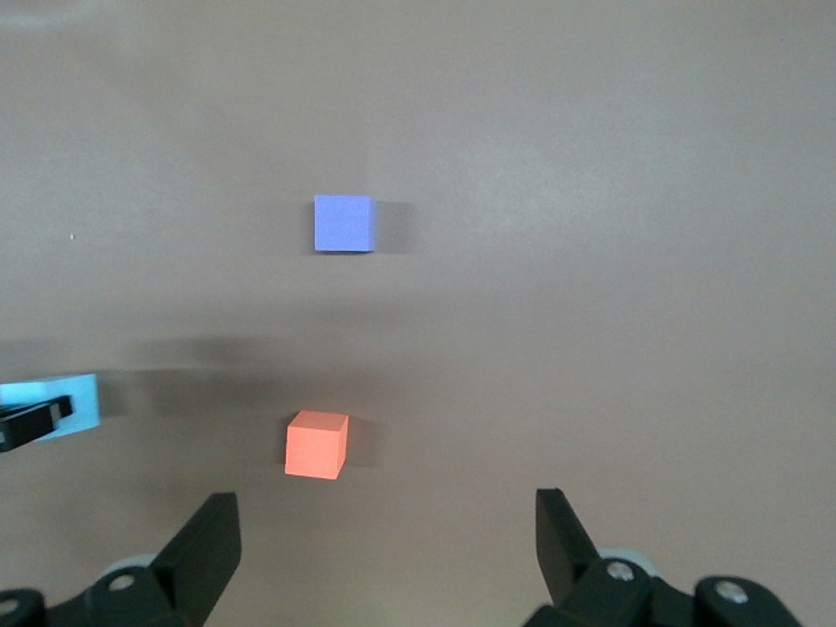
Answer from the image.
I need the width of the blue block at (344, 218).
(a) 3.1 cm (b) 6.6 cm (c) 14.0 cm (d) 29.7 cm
b

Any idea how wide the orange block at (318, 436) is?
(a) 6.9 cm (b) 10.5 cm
a

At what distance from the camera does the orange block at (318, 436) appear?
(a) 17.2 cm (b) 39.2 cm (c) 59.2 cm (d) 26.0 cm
c

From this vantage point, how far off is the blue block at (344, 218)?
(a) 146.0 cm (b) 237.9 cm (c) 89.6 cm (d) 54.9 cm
d

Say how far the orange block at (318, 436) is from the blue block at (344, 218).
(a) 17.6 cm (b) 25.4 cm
b

